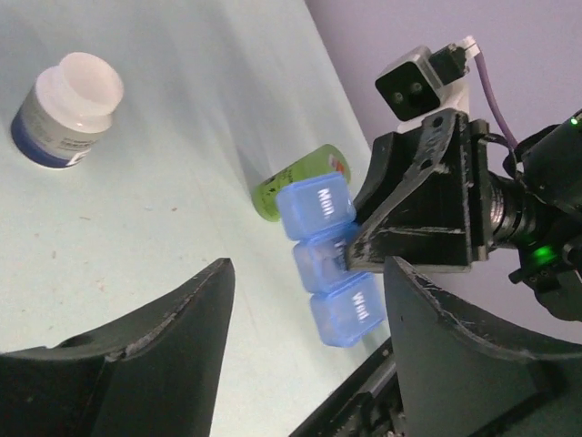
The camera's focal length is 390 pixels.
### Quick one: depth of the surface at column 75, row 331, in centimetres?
28 centimetres

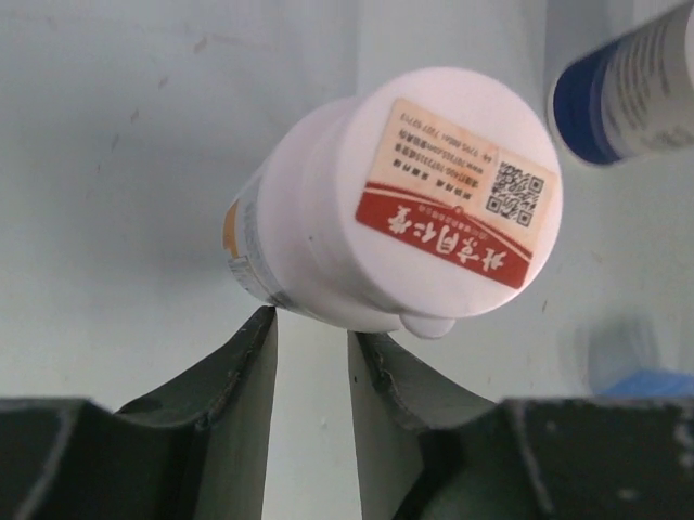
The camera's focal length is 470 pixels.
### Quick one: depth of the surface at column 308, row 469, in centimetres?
17 centimetres

